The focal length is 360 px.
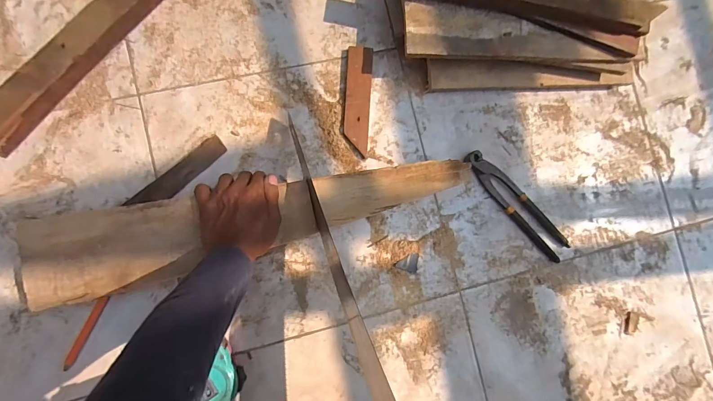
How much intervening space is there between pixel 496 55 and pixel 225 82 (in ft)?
1.331

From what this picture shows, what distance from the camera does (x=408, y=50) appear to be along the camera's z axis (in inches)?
19.92

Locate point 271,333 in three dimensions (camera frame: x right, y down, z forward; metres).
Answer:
(-0.125, 0.195, 0.524)

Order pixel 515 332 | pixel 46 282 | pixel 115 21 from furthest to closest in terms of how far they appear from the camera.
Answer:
pixel 515 332 > pixel 115 21 > pixel 46 282

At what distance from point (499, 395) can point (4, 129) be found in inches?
31.78

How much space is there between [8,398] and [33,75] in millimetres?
433

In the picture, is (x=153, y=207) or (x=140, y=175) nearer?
(x=153, y=207)

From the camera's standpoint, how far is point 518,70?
1.835ft

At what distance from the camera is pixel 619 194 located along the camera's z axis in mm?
607

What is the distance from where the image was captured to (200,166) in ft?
1.718

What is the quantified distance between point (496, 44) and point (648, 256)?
445 mm

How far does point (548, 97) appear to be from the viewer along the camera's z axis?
60.7cm

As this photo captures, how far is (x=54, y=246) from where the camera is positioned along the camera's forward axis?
0.442m

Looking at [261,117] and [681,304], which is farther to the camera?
[681,304]

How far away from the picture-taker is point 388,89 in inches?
22.51

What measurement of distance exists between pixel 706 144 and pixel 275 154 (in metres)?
0.756

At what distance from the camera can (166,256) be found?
0.454 m

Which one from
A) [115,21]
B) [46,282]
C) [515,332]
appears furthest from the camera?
[515,332]

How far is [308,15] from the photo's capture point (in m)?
0.565

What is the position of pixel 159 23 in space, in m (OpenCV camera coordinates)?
(-0.296, -0.266, 0.537)

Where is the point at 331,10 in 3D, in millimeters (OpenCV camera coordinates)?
(-40, -304, 572)

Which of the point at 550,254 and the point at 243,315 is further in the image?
the point at 550,254

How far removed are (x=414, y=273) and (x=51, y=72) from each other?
584 mm
